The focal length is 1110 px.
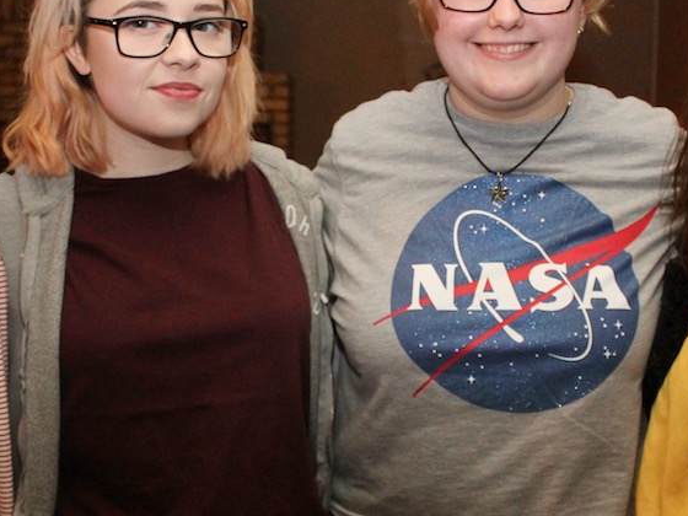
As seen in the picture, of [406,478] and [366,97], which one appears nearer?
[406,478]

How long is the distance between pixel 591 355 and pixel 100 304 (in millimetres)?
678

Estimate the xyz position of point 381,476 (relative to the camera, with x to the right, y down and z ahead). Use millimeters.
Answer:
(54, 313, 1594)

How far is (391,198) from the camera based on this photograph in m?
1.66

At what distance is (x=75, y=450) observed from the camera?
1.51m

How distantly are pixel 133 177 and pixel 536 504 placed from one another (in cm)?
74

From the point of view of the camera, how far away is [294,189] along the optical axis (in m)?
1.73

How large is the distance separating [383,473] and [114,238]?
0.51 meters

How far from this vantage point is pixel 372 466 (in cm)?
161

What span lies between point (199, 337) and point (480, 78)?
1.78ft

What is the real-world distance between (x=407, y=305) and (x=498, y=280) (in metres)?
0.13

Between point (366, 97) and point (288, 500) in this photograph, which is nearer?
point (288, 500)

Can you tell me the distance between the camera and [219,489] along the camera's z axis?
1.50 metres

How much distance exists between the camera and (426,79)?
2.13 m

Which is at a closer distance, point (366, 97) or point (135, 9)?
point (135, 9)

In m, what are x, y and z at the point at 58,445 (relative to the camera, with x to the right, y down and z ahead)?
(-0.38, 0.25, 1.51)

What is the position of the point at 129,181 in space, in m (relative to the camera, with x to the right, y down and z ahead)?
(-0.31, -0.11, 1.61)

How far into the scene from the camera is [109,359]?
1.49m

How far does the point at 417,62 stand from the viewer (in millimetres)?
8719

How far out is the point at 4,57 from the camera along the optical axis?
318 inches

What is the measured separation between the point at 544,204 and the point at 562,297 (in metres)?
0.15
